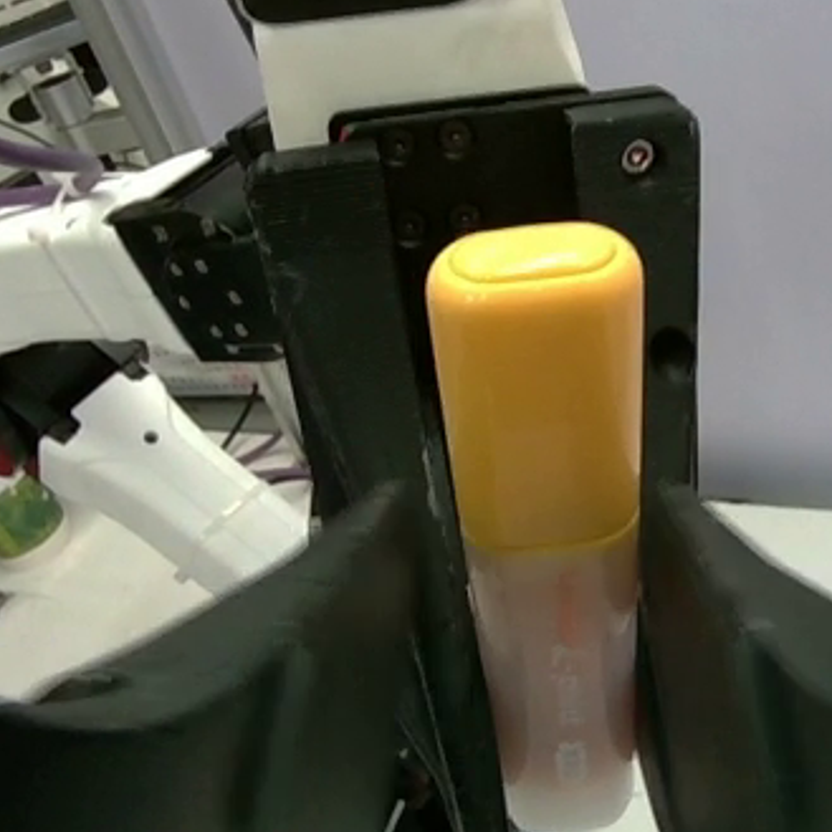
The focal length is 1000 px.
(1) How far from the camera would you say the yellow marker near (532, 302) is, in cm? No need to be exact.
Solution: 11 centimeters
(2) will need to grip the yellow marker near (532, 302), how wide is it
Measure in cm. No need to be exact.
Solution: 2 centimeters
